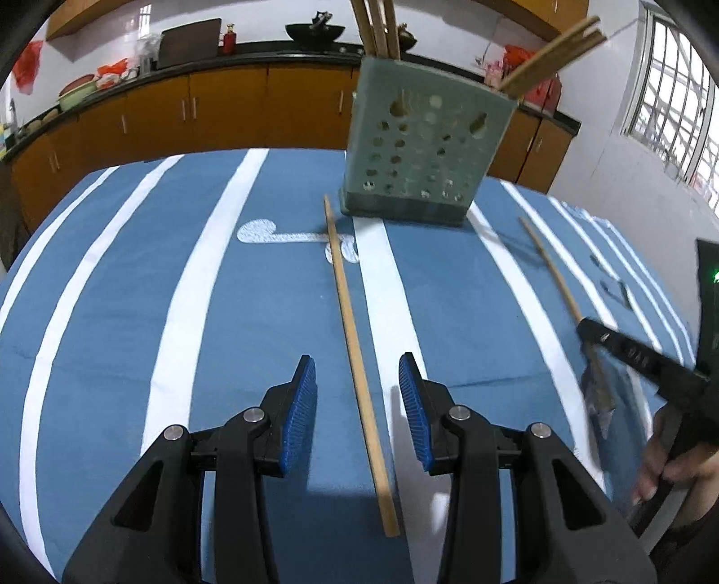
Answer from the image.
distance camera to pixel (139, 367) ... 12.0cm
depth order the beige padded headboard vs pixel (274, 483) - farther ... not in this picture
pixel (249, 273) range from camera ... 18.2cm
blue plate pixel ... no blue plate in view
distance camera to the green perforated holder ... 20.4cm
